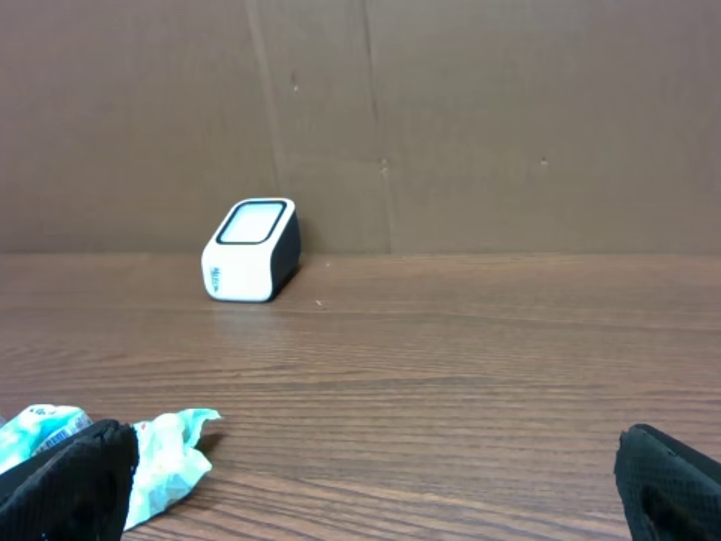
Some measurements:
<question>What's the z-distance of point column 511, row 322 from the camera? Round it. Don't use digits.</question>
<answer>Forty-seven centimetres.</answer>
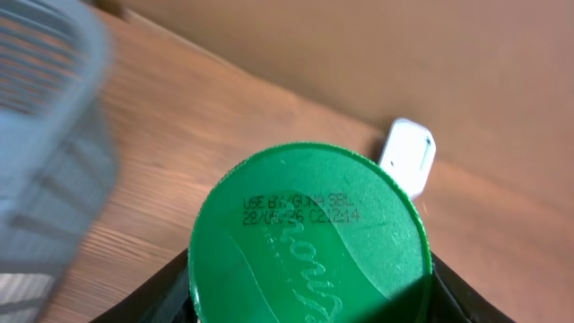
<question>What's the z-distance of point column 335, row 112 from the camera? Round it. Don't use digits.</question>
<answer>Sixty-four centimetres.</answer>
